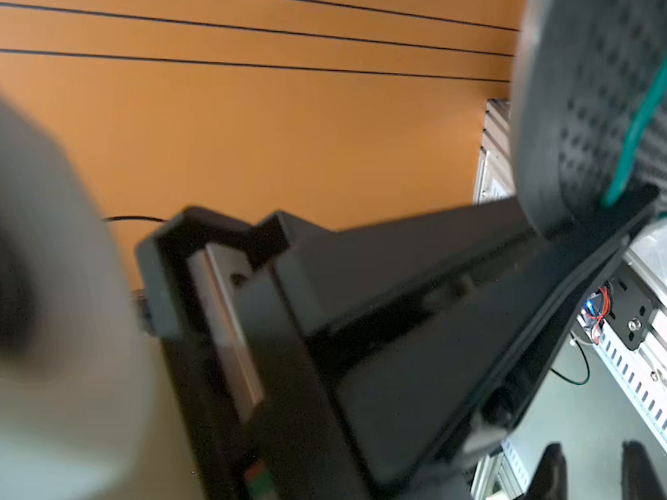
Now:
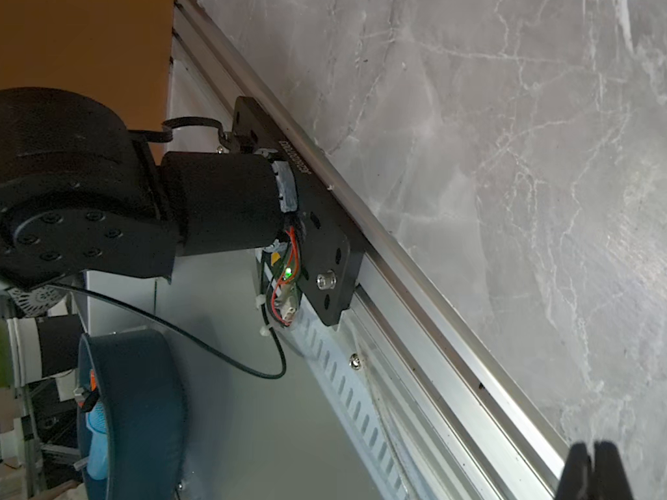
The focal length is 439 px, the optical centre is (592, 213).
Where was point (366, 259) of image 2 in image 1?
[659, 312]
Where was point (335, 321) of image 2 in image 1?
[635, 348]
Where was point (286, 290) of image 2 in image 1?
[596, 322]
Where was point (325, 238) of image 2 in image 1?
[631, 297]
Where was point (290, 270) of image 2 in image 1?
[601, 311]
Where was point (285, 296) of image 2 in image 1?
[594, 325]
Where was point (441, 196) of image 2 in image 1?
out of view
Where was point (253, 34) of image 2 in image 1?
hidden
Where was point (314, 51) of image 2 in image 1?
hidden
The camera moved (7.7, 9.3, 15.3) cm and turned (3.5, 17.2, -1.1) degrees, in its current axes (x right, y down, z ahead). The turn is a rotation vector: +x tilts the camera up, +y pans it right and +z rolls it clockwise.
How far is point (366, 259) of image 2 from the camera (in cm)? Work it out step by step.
Same point in image 1: (659, 312)
Lens distortion: small, but non-square pixels can throw off triangulation
Estimated depth ~ 27.5 cm
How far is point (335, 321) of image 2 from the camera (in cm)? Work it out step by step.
Same point in image 1: (635, 348)
Lens distortion: small, but non-square pixels can throw off triangulation
Estimated depth ~ 29.2 cm
